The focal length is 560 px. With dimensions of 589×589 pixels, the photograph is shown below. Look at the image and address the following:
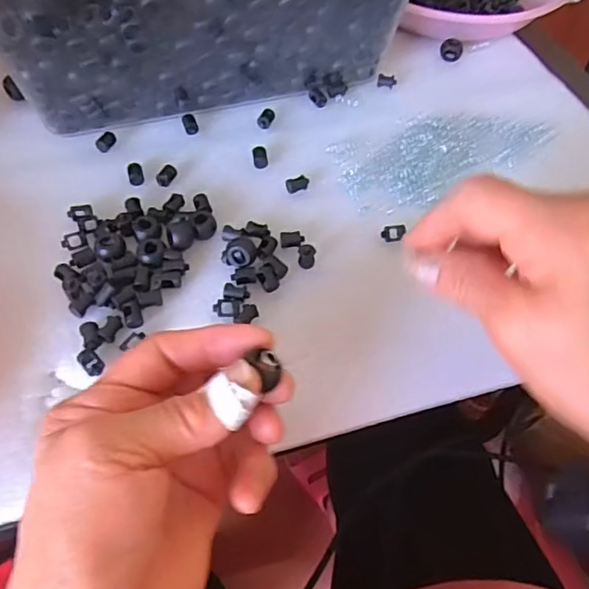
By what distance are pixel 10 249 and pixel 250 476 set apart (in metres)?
0.21

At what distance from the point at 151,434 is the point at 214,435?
0.02 meters

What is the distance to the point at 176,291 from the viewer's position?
32.0 centimetres

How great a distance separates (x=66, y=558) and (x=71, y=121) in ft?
0.99

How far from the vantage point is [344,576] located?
1.562 feet

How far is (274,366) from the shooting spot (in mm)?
219

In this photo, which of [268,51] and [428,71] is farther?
[428,71]

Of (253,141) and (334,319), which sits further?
(253,141)

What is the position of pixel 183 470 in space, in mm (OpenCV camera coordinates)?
(-45, 72, 231)

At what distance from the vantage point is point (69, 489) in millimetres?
182

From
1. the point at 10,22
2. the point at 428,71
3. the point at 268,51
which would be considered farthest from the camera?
the point at 428,71

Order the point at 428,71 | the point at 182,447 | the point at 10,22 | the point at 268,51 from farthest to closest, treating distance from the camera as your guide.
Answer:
the point at 428,71 → the point at 268,51 → the point at 10,22 → the point at 182,447

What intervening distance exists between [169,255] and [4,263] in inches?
3.78

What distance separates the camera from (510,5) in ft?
1.57

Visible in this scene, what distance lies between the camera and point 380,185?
0.37 meters

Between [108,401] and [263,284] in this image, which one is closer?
[108,401]

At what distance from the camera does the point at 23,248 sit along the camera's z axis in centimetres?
33.5

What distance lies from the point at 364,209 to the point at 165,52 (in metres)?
0.16

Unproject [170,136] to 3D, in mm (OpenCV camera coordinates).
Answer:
(-87, -111, 394)

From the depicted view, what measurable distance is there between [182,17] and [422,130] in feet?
0.57

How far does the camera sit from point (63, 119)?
0.38m

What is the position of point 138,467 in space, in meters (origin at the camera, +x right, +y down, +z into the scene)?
(-0.053, 0.059, 0.191)

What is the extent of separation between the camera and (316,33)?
0.38 metres
